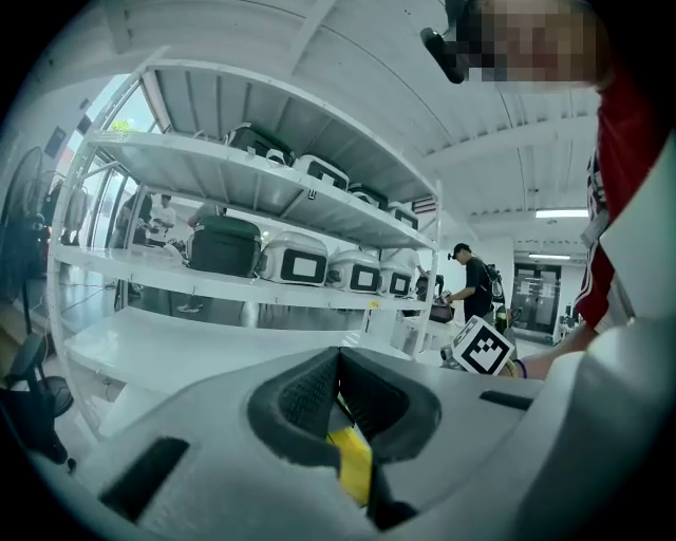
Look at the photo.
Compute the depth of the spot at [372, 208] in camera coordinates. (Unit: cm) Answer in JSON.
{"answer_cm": 69.5}

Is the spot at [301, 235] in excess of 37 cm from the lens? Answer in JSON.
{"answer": true}

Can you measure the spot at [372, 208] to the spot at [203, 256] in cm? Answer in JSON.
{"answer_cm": 75.4}

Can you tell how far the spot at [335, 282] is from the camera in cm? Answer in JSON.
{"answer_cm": 91.5}

